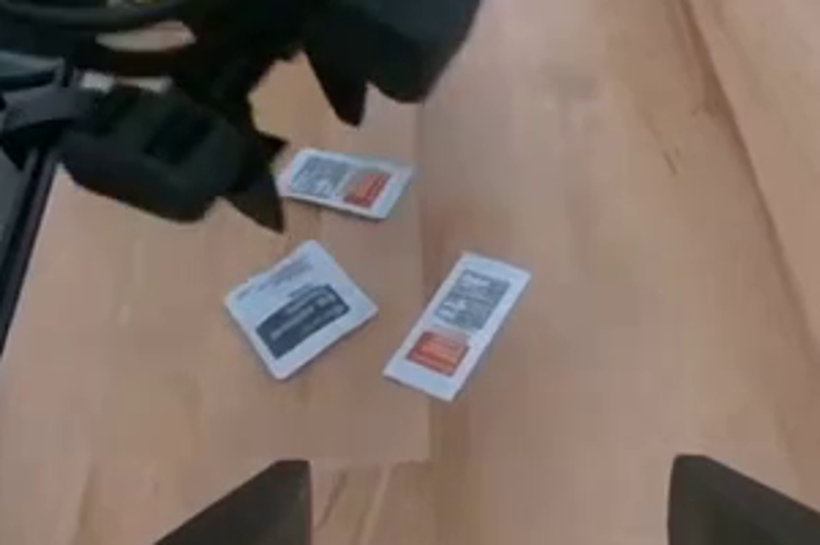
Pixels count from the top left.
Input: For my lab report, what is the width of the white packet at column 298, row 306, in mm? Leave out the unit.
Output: 48
